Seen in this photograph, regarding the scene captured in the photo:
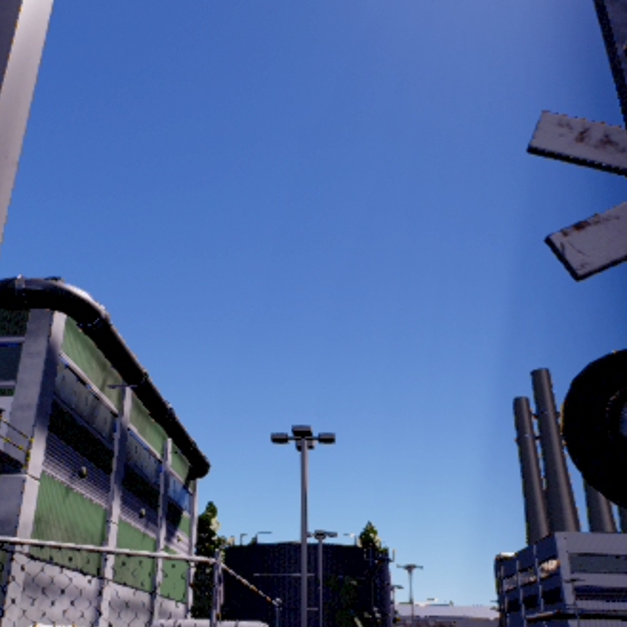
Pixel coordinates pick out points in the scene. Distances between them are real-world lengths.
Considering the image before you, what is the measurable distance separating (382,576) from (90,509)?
145 ft

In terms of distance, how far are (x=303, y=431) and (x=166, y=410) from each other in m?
11.3

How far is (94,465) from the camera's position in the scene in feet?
80.3

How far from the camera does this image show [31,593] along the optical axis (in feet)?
60.1

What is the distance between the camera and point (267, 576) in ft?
184

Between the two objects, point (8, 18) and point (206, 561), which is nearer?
point (8, 18)

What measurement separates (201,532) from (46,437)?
43961 millimetres

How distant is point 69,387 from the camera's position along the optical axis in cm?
2299

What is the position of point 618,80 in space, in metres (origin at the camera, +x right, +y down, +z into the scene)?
(1.31, -0.98, 3.05)

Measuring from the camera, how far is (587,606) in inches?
2450

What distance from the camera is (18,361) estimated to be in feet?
68.6

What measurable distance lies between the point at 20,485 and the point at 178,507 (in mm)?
20629

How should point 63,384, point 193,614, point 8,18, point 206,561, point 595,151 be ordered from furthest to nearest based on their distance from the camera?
point 193,614 → point 63,384 → point 206,561 → point 595,151 → point 8,18

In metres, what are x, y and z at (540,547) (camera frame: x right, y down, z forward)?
(25.85, 27.64, 70.79)

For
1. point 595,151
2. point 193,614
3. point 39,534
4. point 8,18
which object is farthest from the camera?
point 193,614

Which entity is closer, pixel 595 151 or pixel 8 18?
pixel 8 18

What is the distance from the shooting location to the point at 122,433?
90.9 ft

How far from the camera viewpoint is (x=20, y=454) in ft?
61.5

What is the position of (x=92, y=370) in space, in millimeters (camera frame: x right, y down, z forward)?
(-9573, 2552, 25123)

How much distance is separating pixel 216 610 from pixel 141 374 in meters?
23.5

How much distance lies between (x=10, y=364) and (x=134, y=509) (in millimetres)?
11776

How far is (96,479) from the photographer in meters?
24.6
